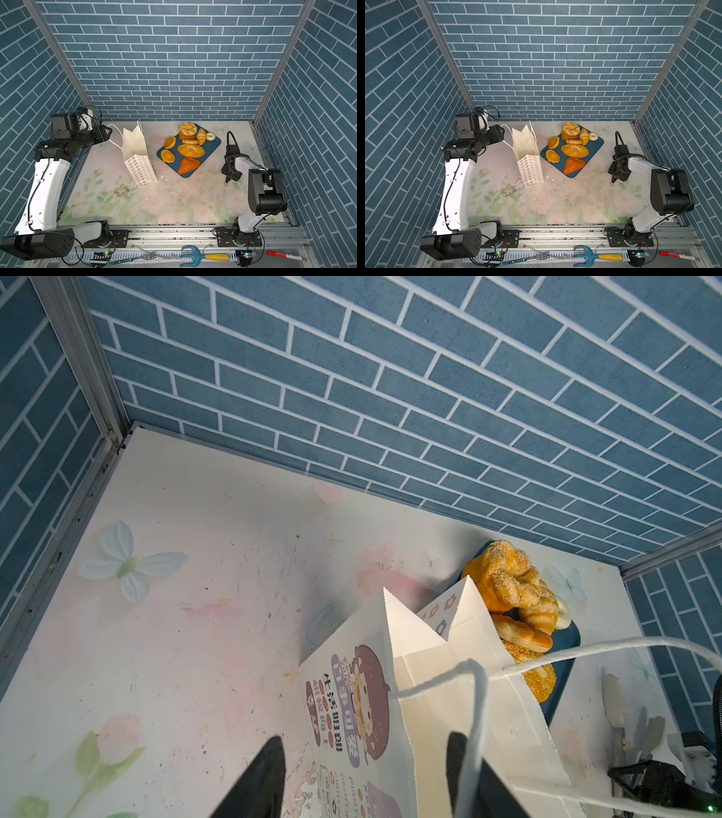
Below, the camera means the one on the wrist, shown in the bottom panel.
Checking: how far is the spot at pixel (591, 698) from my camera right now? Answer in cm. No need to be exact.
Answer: 58 cm
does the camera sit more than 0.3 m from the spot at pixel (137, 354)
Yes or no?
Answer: yes
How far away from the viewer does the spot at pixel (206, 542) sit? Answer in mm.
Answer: 472 mm
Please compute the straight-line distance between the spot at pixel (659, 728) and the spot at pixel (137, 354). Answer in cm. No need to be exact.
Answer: 102 cm
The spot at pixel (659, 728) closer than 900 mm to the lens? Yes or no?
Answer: yes
